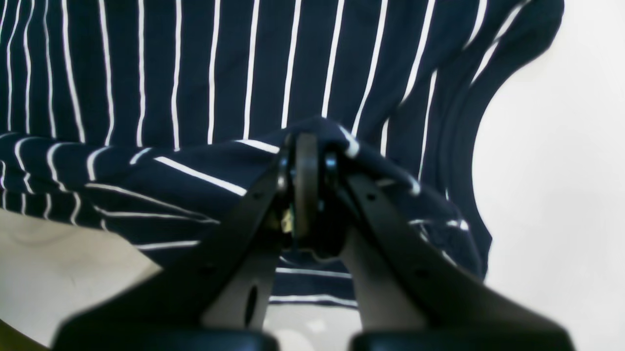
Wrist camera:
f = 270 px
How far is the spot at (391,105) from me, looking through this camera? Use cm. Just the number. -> 16.4
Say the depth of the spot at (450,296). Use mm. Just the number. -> 52
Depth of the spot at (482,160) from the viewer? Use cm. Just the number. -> 18.5
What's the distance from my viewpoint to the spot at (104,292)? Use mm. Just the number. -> 267
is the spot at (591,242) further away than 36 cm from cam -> No.
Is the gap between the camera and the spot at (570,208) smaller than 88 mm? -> No.
